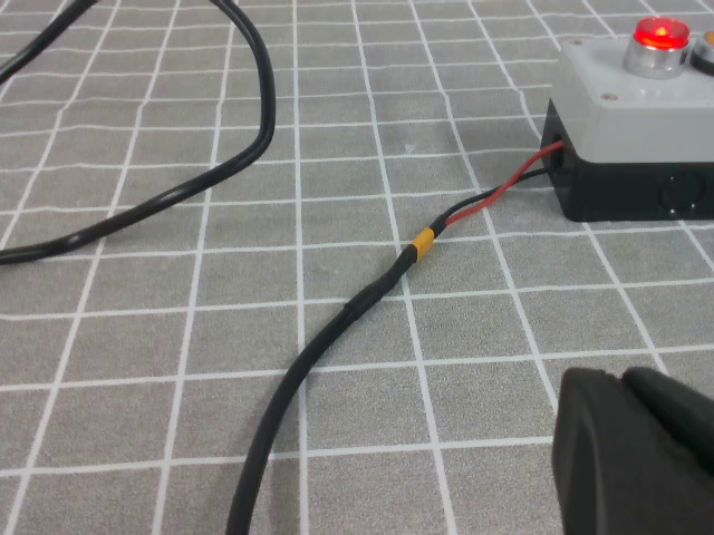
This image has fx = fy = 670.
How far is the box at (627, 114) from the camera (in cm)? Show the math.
True size ≈ 8.5 cm
Edges: (627, 41), (627, 220)
Apparent size = 220 − 41 = 179 px
Depth = focal length × true size / apparent size = 670 × 8.5 / 179 = 31.8 cm
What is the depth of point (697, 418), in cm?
9.6
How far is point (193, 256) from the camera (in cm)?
32.7
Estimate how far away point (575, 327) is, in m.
0.290
